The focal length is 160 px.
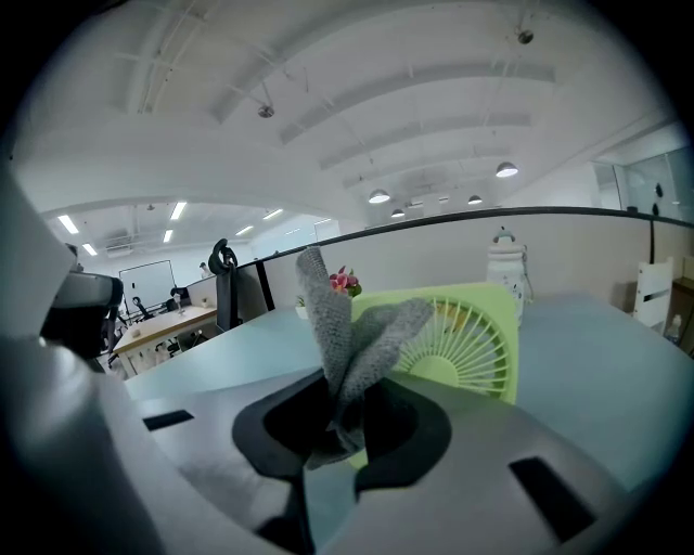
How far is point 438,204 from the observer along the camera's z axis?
488.3 centimetres

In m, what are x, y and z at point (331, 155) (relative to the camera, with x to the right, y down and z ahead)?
(-0.376, -3.023, 3.326)

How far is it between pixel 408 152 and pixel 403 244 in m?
4.506

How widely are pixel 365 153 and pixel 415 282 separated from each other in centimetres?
422.7

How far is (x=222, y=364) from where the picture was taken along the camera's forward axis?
308 mm

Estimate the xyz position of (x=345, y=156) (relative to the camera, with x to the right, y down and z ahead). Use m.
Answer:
(-0.039, -3.048, 3.402)

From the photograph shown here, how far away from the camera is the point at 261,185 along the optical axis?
8.472 ft

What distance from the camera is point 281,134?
7.959 feet

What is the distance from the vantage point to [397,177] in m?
4.326

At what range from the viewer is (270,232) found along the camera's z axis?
569.3 cm

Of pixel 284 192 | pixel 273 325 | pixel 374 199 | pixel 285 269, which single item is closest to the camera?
pixel 273 325

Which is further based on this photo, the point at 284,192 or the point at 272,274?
the point at 284,192

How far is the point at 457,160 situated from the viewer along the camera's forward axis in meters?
3.443

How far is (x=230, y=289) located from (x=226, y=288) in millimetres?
123

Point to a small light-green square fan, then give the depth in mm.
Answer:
(464,338), 95 mm

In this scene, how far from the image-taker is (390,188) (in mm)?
4869

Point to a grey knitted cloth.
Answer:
(345, 331)

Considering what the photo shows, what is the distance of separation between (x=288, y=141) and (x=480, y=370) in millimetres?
4067
